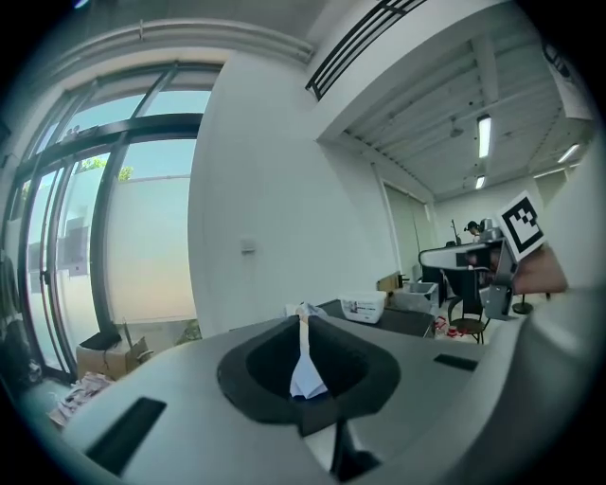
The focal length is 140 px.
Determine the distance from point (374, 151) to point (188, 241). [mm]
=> 2656
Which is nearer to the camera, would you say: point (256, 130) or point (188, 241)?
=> point (188, 241)
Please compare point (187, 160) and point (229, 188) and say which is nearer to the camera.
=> point (229, 188)
